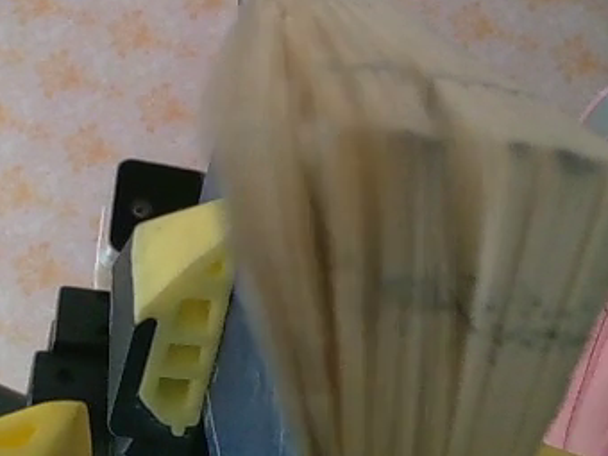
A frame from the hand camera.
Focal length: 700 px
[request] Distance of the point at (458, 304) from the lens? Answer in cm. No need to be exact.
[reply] ~5 centimeters
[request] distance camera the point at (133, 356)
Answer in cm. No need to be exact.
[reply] ~19 centimeters
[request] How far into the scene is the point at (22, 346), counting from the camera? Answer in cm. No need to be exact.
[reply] ~73 centimeters
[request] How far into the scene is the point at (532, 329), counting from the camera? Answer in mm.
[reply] ~53 millimeters
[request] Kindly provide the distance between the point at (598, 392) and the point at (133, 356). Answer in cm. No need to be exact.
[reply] ~29 centimeters
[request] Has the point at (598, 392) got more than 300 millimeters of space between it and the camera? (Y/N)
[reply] Y
